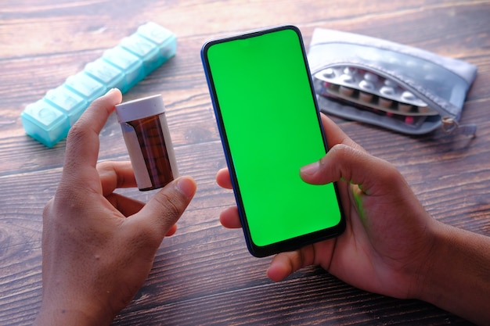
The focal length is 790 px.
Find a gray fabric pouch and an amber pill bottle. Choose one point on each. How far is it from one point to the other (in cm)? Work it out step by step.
Gray fabric pouch: at (389, 83), depth ≈ 68.2 cm
Amber pill bottle: at (148, 141), depth ≈ 54.2 cm
Difference across the image ≈ 19.9 cm
Depth difference = 68.2 - 54.2 = 14.0 cm
Total distance = √(difference across the image² + depth difference²) = √(19.9² + 14.0²) = 24.3 cm
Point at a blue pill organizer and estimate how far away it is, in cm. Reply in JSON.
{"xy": [99, 81], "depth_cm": 68.2}
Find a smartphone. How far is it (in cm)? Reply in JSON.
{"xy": [272, 138], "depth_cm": 57.4}
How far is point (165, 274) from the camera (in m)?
0.576
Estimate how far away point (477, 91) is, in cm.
71.2
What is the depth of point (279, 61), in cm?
57.6
